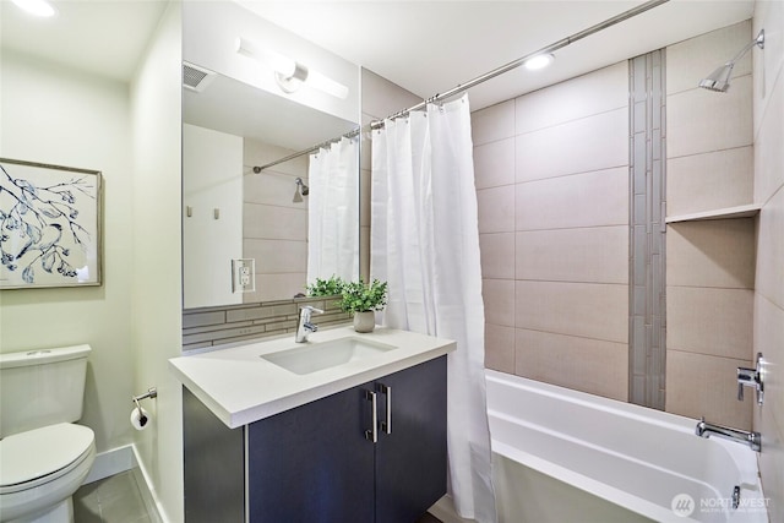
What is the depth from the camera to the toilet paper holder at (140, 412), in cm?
145.9
